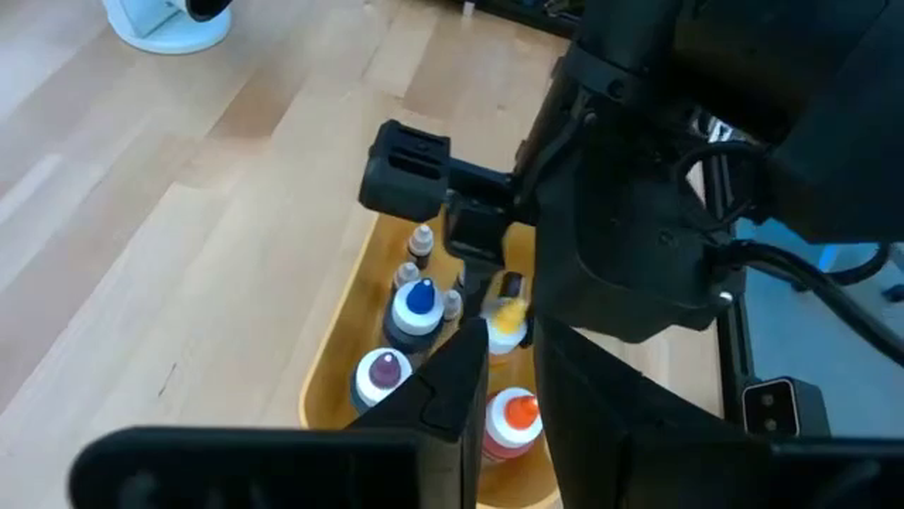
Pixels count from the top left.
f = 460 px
Point the gripper at the tray at (519,481): going by the camera picture, up or down?
Answer: Down.
how much to nudge the hand left or right for the white cap at (421,238)
In millimetres, please.
Answer: Left 36 mm.
sideways move needed to align with the tray at (519,481)? In millimetres, please.
Answer: Right 24 mm.
How far must I push the gripper forward so the fingertips line up with the white cap at (421,238)? In millimetres, please.
Answer: Roughly 223 mm.
